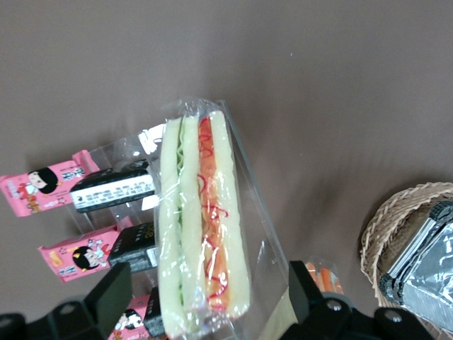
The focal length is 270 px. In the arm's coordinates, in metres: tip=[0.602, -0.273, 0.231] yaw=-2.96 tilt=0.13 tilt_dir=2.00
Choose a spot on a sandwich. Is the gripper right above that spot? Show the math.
Sandwich: at (203, 227)
Where the gripper would land: (212, 263)
Gap right in the image ≈ -0.006 m
Gap up in the image ≈ 0.013 m
Image right, in the arm's axes = (cos(yaw), sin(yaw)) = (cos(-2.96), sin(-2.96)) = (-0.984, -0.181)
Image up, in the arm's axes = (-sin(yaw), cos(yaw)) = (0.181, -0.984)
Move = gap right × image right + gap up × image up = -0.006 × (-0.984, -0.181) + 0.013 × (0.181, -0.984) = (0.008, -0.012) m
Goal = tip + move = (0.602, -0.273) + (0.008, -0.012) = (0.610, -0.285) m
Distance to move = √(0.008² + (-0.012)²) = 0.014 m
Lined up (within 0.02 m)? 0.014 < 0.02, so yes
